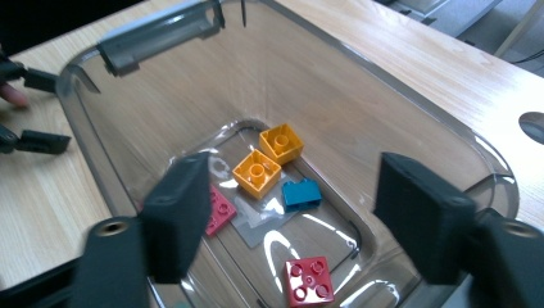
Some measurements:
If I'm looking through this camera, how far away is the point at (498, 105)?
~32.5 cm.
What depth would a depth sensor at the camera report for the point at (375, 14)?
~43.3 cm.
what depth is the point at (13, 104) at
~33.7 cm.
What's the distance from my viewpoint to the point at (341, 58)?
~18.6 cm.
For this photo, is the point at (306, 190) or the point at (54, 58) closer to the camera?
The point at (306, 190).
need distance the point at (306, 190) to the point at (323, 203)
~2.5 cm.
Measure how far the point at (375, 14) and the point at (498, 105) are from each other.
~22.0 cm.
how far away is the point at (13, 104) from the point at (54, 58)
~8.6 cm.
